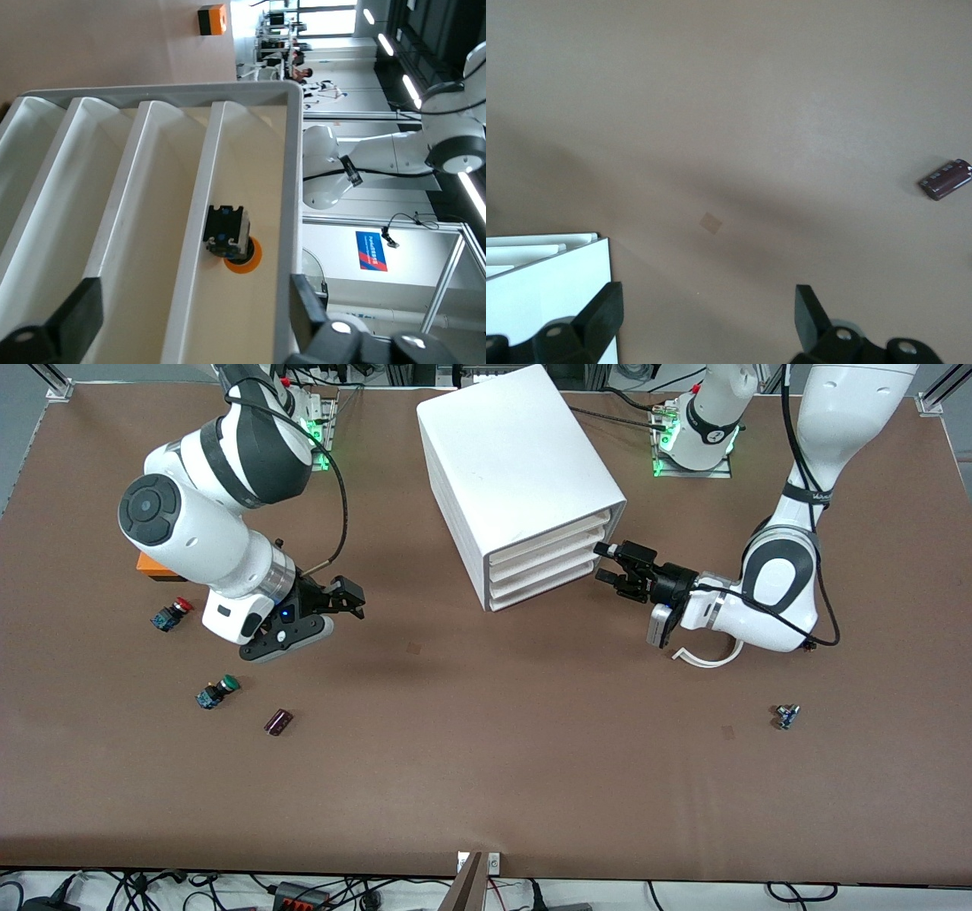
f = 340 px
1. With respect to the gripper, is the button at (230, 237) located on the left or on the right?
I'd say right.
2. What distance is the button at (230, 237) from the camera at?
I'd estimate 10.3 in.
